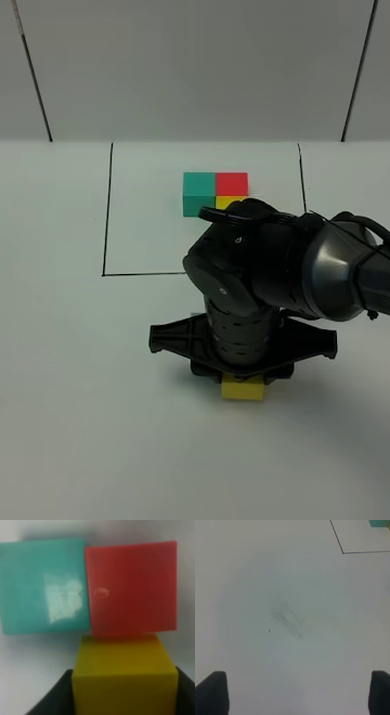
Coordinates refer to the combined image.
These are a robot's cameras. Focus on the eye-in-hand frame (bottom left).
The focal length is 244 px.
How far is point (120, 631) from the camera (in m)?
0.110
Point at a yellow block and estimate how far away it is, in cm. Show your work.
Pixel: (125, 676)
Opposite edges: (72, 674), (178, 674)
Apparent span = 178 - 72 = 106 px
Real span: about 4.2 cm
Depth = focal length * real span / apparent span = 244 * 4.2 / 106 = 9.7 cm
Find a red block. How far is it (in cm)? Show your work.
Pixel: (131, 587)
Opposite edges: (130, 545), (137, 634)
Apparent span = sqrt((137 - 130)^2 + (634 - 545)^2) = 89 px
Real span: about 3.9 cm
Depth = focal length * real span / apparent span = 244 * 3.9 / 89 = 10.7 cm
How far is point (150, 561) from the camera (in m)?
0.103
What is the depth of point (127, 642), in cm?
12.2
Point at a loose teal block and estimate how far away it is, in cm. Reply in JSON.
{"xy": [42, 585], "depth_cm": 10.9}
